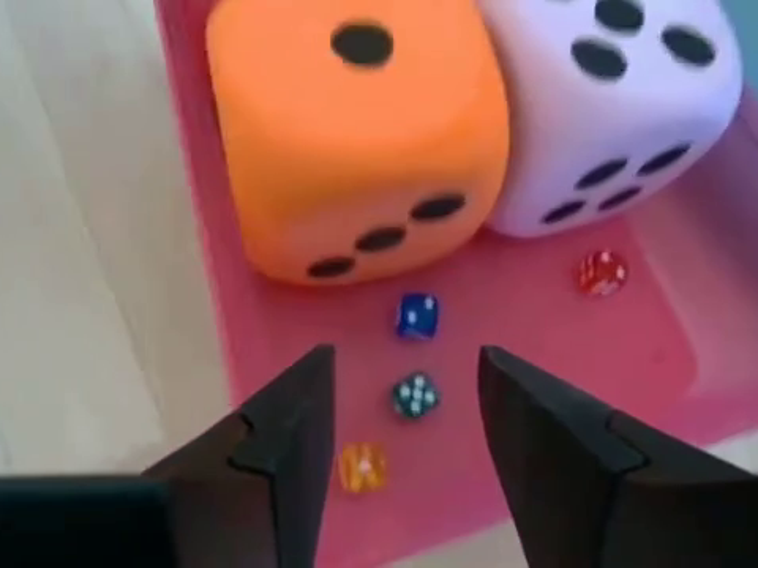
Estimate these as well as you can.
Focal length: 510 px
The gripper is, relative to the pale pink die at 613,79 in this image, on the left.
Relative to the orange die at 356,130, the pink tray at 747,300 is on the right in the image.
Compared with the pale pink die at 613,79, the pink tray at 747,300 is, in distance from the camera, farther.
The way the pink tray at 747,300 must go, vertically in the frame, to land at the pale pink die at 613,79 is up.
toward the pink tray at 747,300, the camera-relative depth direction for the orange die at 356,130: farther
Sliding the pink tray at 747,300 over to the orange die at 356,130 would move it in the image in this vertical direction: up.
